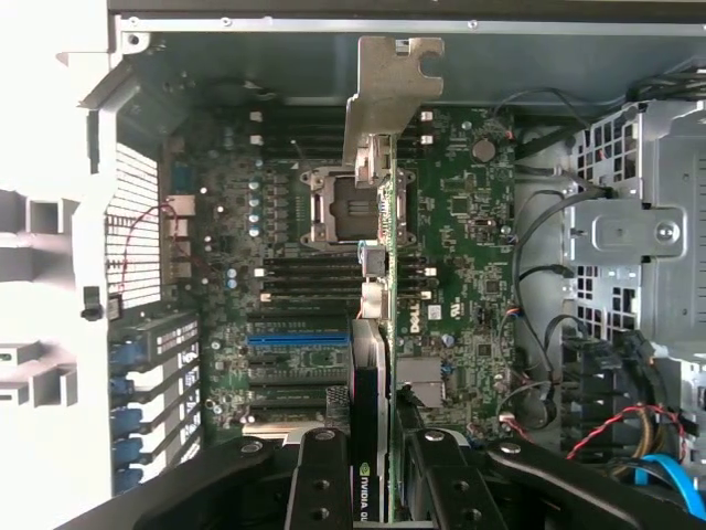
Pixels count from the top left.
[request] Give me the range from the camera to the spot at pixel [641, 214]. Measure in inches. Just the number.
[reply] 12.6
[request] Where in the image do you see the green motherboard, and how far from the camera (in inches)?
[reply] [464, 243], 15.5 inches
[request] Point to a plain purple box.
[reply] Not in this picture
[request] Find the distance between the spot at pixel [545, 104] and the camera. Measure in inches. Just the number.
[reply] 15.0
